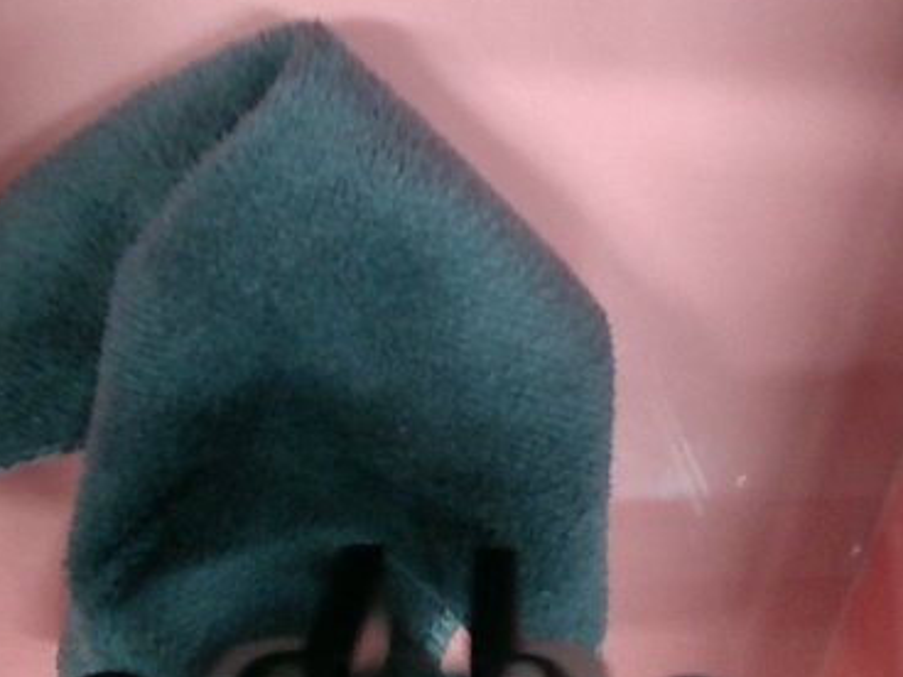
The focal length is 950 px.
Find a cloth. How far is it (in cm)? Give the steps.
Position in the image: (322, 332)
Opposite edges: (32, 168), (456, 628)
Apparent span = √((456 − 32)² + (628 − 168)²) = 626 px
True span ≈ 10.3 cm
Depth = focal length × true span / apparent span = 950 × 10.3 / 626 = 15.6 cm
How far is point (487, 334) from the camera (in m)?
0.148
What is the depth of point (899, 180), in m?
0.177
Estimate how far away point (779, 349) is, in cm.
19.5
